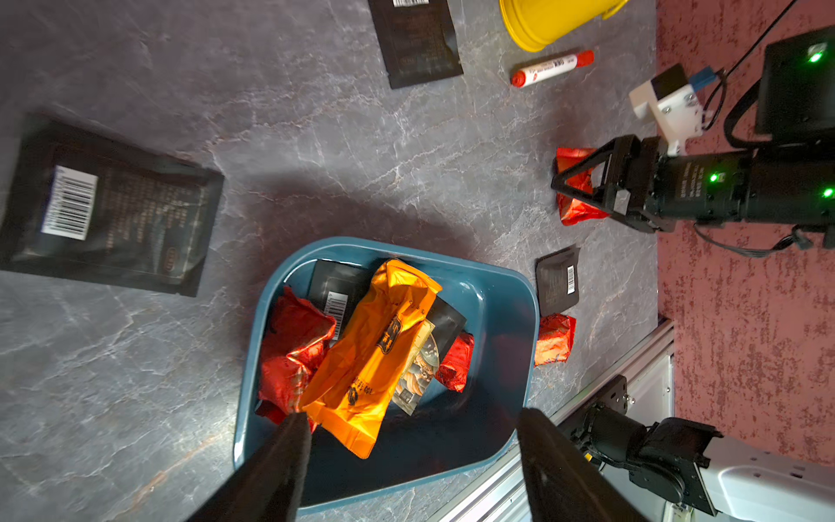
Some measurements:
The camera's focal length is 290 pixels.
Tell me whether the large black packet located at <111, 209> is left or right of the end effector. Answer: Left
how far left-right is the red-and-white marker located at <552, 68> relative to the hand
(Unit: inches) Answer: 6.3 in right
The orange tea bag located at <349, 392> sideways from the fingers: how far (inches)? Answer: 1.6 in left
